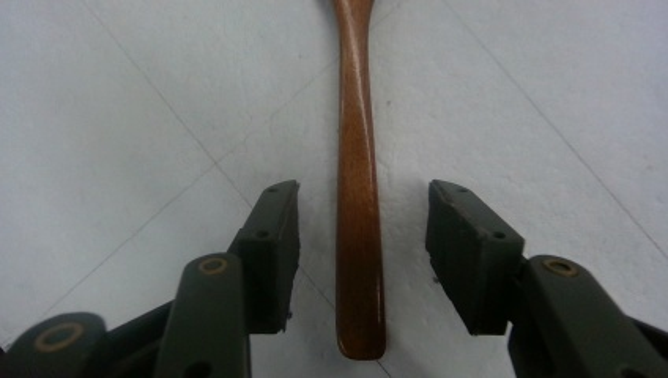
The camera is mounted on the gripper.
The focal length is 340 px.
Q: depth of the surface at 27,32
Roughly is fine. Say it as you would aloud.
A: twelve centimetres
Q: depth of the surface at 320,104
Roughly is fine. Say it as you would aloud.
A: eleven centimetres
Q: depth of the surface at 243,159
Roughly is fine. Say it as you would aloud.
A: twelve centimetres
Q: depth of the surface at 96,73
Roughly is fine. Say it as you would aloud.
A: twelve centimetres
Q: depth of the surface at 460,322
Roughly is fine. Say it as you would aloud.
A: eleven centimetres
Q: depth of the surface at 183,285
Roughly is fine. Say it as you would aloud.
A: six centimetres
